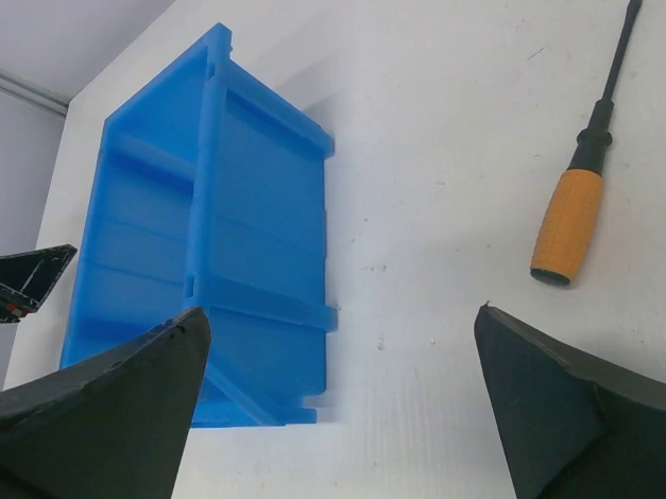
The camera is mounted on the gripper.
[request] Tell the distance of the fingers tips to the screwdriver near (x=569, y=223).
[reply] 120 mm.
